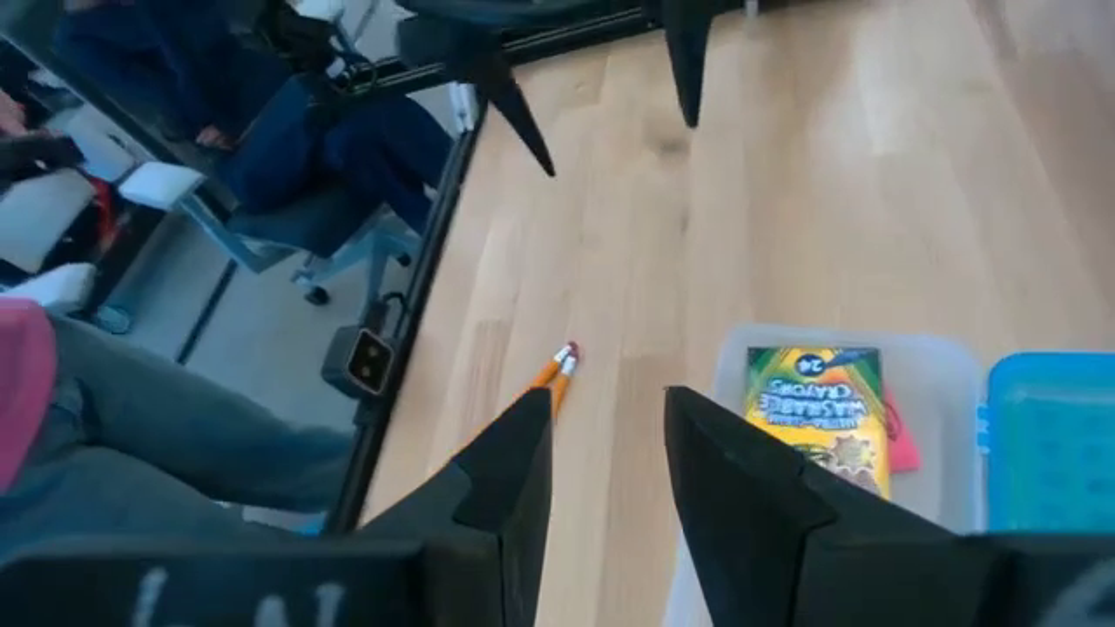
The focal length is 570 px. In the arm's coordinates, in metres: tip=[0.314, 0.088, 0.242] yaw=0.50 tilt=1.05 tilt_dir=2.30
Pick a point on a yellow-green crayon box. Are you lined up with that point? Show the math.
Yellow-green crayon box: pixel (814, 403)
Where the gripper would land if lowered vertically: (746, 616)
Offset right in the picture: about 0.057 m
Offset up in the picture: about 0.094 m
Picture right, in the arm's axes = (cos(yaw), sin(yaw)) = (cos(0.50), sin(0.50)) = (0.878, 0.479)
Picture up, in the arm's axes = (-sin(yaw), cos(yaw)) = (-0.479, 0.878)
Move = offset right * picture right + offset up * picture up = 0.057 * (0.878, 0.479) + 0.094 * (-0.479, 0.878) = (0.005, 0.110) m
New position = tip + move = (0.314, 0.088) + (0.005, 0.110) = (0.319, 0.198) m
Distance to move = sqrt(0.005^2 + 0.110^2) = 0.110 m
Lined up (within 0.02 m)? 0.110 >= 0.02, so no
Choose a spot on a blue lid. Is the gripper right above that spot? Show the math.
Blue lid: pixel (1051, 389)
Where the gripper would land if lowered vertically: (746, 616)
Offset right in the picture: about 0.176 m
Offset up in the picture: about 0.097 m
Picture right, in the arm's axes = (cos(yaw), sin(yaw)) = (cos(0.50), sin(0.50)) = (0.878, 0.479)
Picture up, in the arm's axes = (-sin(yaw), cos(yaw)) = (-0.479, 0.878)
Move = offset right * picture right + offset up * picture up = 0.176 * (0.878, 0.479) + 0.097 * (-0.479, 0.878) = (0.108, 0.169) m
New position = tip + move = (0.314, 0.088) + (0.108, 0.169) = (0.422, 0.257) m
Distance to move = sqrt(0.108^2 + 0.169^2) = 0.201 m
Lined up (within 0.02 m)? 0.201 >= 0.02, so no
